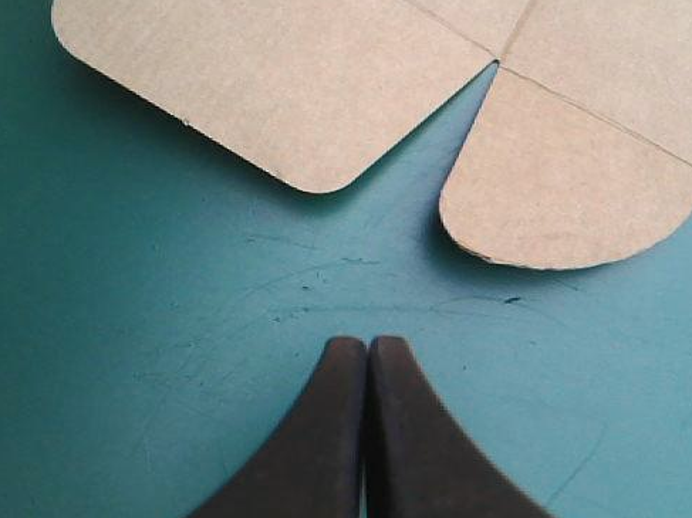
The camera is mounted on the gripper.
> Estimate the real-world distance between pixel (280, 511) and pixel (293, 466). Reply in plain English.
About 9 mm, straight-line.
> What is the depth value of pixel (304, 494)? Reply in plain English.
About 76 mm from the camera.
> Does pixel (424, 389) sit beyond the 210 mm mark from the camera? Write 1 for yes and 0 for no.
0
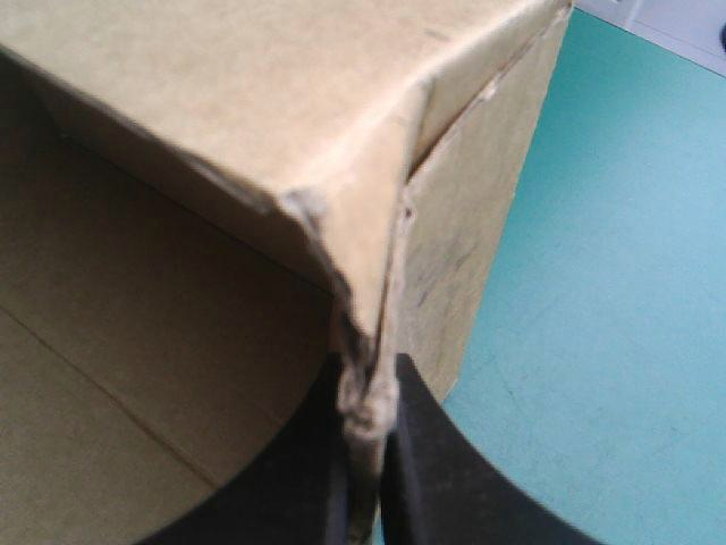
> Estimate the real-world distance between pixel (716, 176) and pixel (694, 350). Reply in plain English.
About 148 mm, straight-line.
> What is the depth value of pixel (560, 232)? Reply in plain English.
About 348 mm from the camera.
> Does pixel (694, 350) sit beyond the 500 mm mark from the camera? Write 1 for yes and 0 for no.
0
